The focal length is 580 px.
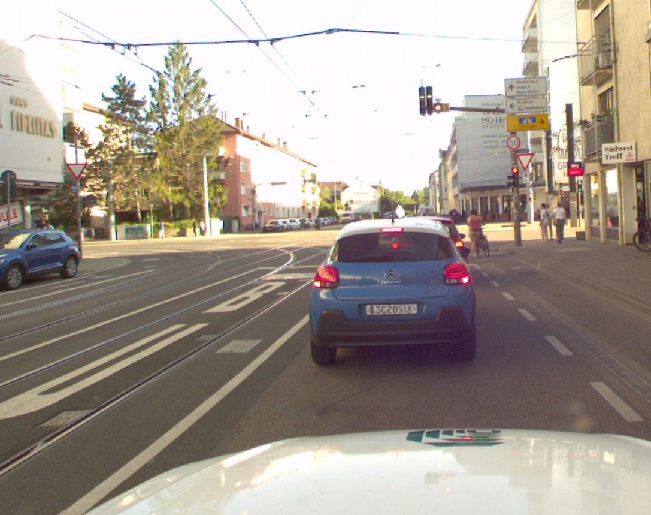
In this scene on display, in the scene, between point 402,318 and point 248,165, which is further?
point 248,165

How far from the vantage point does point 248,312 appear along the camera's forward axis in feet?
32.4

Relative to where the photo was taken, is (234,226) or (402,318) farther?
(234,226)

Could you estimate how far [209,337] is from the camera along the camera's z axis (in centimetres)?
812

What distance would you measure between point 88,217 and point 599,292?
2577 inches

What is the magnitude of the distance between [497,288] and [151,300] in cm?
671

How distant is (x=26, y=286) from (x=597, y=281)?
1538 cm

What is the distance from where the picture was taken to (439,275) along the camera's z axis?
5.71 metres

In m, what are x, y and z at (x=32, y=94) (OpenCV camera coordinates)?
(-10.95, -6.34, 24.95)

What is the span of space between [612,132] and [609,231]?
3637 millimetres

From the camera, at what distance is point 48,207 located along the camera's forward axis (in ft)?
214

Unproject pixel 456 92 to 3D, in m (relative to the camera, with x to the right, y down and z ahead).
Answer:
(5.32, -6.51, 22.27)

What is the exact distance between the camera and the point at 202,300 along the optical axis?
470 inches

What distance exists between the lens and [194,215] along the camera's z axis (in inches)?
2764

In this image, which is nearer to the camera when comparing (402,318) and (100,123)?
(402,318)

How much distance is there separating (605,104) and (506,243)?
26.6 ft

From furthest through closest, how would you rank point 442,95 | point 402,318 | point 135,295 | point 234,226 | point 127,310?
1. point 234,226
2. point 442,95
3. point 135,295
4. point 127,310
5. point 402,318

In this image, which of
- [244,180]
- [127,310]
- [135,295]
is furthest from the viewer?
[244,180]

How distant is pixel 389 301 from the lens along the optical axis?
18.8 ft

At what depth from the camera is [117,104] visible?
64.0 meters

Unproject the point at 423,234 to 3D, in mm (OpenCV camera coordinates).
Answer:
(1021, -231, 5809)

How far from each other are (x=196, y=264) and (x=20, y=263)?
5.48m

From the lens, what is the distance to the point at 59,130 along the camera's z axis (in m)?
26.6
